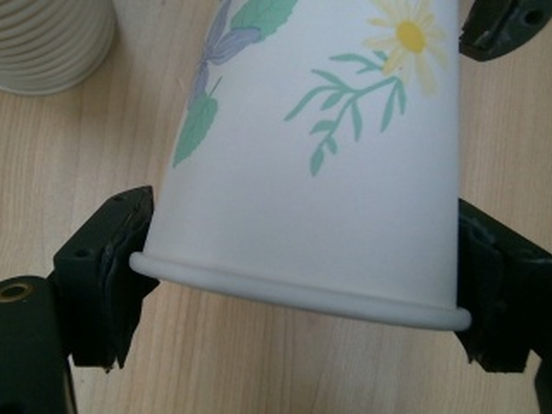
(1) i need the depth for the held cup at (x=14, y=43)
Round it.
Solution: Roughly 12 cm from the viewpoint.
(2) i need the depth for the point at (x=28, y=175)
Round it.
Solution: Roughly 16 cm from the viewpoint.
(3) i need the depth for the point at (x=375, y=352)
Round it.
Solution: Roughly 18 cm from the viewpoint.
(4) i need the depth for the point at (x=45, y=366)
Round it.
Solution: Roughly 5 cm from the viewpoint.
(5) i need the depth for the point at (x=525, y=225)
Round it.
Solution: Roughly 21 cm from the viewpoint.
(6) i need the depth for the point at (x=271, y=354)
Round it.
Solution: Roughly 17 cm from the viewpoint.
